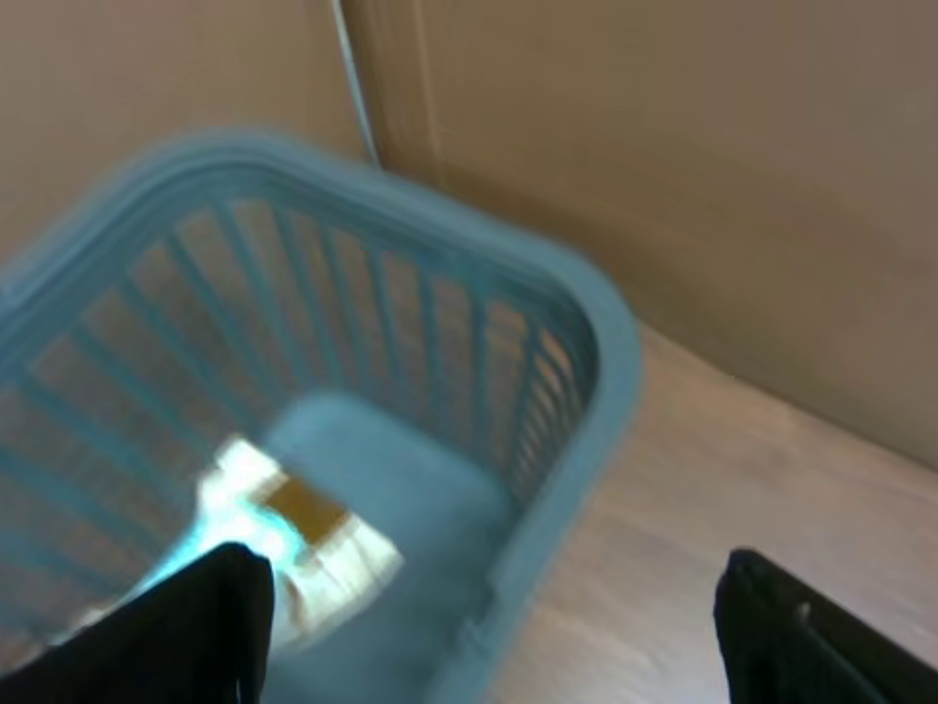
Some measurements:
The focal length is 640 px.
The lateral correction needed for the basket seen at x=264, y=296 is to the left.
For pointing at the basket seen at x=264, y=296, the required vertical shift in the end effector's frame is down.
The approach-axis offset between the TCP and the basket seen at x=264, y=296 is 14 in.
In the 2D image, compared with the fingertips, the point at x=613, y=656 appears lower.
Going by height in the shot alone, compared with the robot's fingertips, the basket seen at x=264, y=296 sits higher.
